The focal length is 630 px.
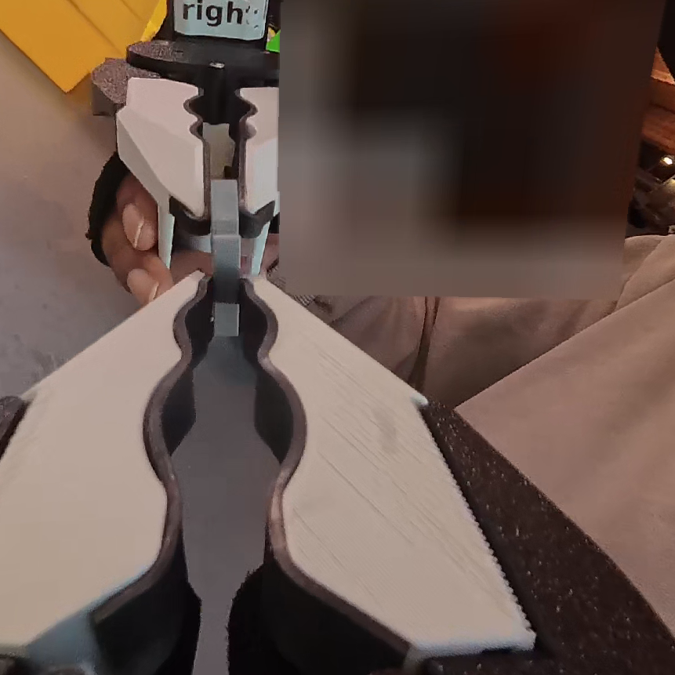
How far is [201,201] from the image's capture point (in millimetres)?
155

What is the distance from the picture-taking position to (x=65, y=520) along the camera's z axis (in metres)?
0.072

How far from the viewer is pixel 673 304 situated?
1.314ft

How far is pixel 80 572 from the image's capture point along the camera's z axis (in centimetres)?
6.6

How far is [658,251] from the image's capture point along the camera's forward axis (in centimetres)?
44.2
